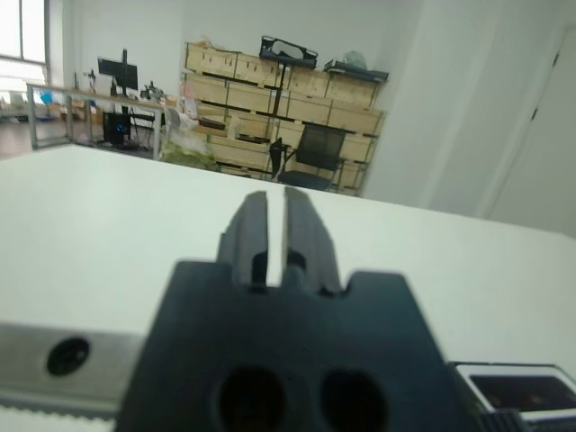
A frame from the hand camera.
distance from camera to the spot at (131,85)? Roughly 340 centimeters.
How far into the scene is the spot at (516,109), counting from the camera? Roughly 239 centimeters.
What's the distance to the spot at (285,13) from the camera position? Roughly 297 centimeters.
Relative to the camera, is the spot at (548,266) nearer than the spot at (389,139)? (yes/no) Yes.
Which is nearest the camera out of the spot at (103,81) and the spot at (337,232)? The spot at (337,232).
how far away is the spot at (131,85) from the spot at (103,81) Roughly 32 centimeters.
